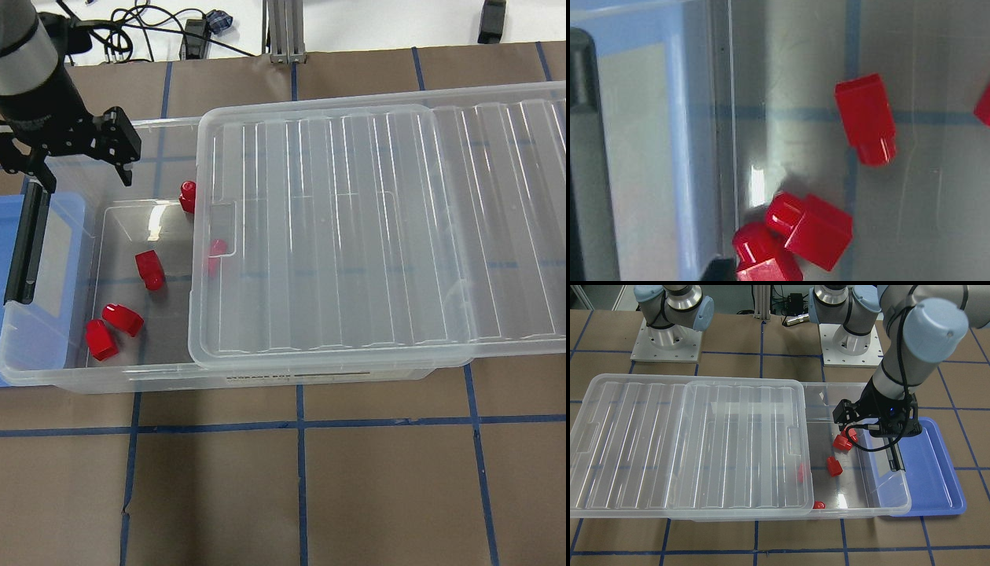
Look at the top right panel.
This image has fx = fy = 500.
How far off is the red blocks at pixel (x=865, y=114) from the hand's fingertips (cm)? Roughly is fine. 16cm
